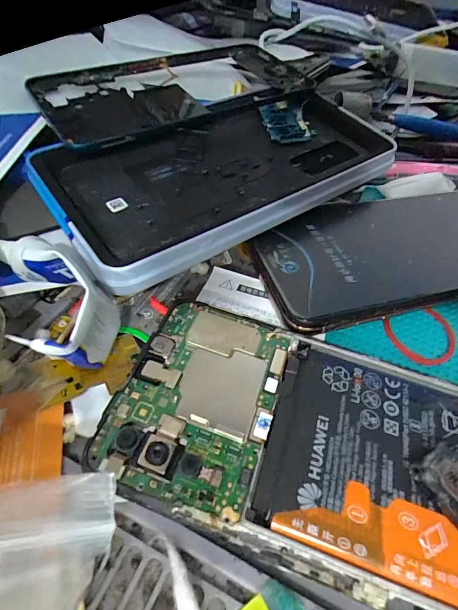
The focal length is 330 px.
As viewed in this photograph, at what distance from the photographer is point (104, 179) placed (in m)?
0.169

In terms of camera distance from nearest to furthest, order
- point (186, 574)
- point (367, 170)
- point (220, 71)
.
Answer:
point (186, 574)
point (367, 170)
point (220, 71)

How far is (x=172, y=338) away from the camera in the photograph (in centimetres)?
12.7

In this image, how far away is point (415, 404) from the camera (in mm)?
115

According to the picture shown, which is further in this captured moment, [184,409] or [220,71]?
[220,71]

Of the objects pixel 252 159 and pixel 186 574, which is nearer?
pixel 186 574

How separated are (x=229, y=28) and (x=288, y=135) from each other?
8.69 inches

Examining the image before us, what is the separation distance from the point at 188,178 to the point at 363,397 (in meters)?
0.132

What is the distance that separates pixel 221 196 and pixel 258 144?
5.4 centimetres

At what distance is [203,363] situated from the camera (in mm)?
121

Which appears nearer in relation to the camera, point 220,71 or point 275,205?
point 275,205

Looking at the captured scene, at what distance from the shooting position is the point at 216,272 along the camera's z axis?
6.51 inches

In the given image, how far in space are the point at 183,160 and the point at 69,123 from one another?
64 mm

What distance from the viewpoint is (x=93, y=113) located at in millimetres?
186

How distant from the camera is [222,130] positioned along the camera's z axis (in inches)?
7.95

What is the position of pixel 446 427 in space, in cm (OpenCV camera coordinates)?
(7.3, 4.1, 11.1)

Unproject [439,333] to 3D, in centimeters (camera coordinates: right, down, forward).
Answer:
(9.4, 1.3, 14.9)

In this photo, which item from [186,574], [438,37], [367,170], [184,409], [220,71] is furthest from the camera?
[438,37]

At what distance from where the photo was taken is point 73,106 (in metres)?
0.188

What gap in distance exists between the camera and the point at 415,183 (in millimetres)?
218

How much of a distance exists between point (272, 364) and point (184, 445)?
0.138ft

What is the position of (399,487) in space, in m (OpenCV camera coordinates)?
(0.050, 0.054, 0.098)

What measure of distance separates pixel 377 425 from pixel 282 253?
8.4cm
